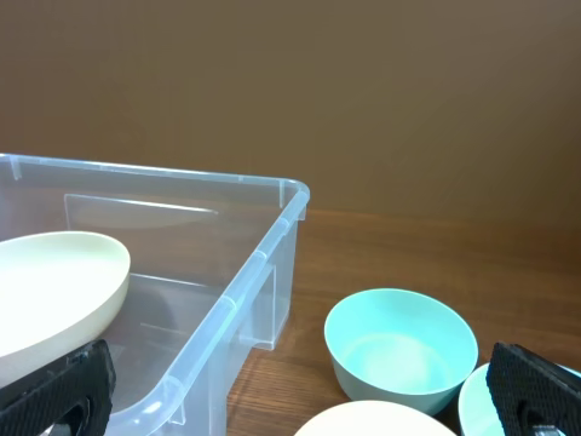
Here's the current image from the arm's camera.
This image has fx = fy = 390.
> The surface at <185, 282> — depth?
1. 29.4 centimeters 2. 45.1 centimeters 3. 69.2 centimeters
2
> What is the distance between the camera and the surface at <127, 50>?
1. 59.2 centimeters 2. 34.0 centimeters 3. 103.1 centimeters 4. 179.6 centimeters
1
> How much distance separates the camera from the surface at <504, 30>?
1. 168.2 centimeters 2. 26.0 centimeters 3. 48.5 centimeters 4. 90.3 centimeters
3
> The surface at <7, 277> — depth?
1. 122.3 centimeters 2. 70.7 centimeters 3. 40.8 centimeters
3
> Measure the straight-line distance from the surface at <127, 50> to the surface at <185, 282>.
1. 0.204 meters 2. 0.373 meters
2
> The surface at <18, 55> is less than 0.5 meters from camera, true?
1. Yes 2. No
2
